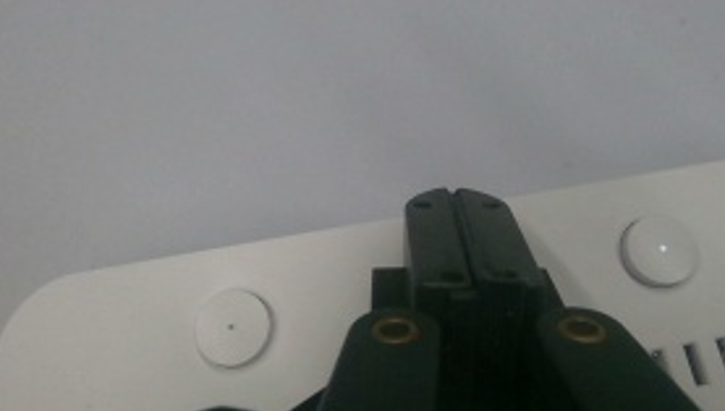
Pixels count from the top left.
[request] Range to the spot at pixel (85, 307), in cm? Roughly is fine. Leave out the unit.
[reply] 11
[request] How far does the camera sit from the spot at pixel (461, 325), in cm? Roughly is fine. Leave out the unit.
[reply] 7
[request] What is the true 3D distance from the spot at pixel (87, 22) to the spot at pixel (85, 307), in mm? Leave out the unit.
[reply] 100
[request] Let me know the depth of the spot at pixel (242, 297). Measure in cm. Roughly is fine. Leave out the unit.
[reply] 11
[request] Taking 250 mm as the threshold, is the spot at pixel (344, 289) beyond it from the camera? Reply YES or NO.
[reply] NO
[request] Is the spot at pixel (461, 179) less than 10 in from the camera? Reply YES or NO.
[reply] YES
